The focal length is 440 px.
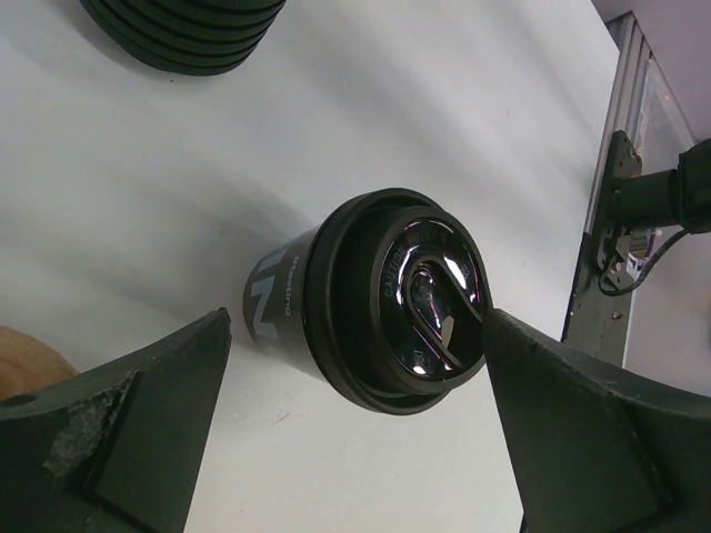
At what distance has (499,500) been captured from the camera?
1.146 ft

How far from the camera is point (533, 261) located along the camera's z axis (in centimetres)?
41.0

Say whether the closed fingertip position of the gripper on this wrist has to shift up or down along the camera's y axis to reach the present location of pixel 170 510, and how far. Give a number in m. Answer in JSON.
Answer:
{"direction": "down", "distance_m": 0.040}

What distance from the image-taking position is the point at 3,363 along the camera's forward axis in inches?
4.95

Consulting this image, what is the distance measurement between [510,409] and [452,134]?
27.8 centimetres

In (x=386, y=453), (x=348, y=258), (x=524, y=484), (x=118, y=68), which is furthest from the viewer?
(x=386, y=453)

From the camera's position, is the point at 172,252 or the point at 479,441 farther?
the point at 479,441

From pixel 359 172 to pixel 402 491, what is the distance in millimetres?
216

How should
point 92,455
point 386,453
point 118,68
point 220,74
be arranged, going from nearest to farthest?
point 92,455 < point 118,68 < point 220,74 < point 386,453

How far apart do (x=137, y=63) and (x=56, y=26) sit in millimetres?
34

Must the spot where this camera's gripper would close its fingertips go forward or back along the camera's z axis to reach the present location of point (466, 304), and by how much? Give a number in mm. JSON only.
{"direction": "forward", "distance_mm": 28}

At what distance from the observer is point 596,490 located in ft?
0.26

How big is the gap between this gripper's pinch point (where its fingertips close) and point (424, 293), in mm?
33

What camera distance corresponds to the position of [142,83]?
8.41 inches

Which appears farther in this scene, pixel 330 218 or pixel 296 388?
pixel 296 388

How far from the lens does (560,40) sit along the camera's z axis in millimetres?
484

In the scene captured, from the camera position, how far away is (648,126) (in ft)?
2.03

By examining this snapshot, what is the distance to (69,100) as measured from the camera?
0.19 m

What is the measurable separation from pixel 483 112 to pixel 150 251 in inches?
11.93

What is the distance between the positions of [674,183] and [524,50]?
0.692ft

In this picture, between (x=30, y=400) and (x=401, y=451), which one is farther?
(x=401, y=451)

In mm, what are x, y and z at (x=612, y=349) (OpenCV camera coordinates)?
(285, 89, 484)

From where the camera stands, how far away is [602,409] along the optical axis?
77 mm

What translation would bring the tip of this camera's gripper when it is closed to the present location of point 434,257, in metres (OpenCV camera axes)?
(0.031, -0.023, 0.018)

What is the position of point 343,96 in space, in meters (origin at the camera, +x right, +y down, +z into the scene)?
(-0.010, -0.116, 0.289)

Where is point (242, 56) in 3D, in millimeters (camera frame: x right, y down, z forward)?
(-60, -109, 220)

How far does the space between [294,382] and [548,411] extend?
174 mm
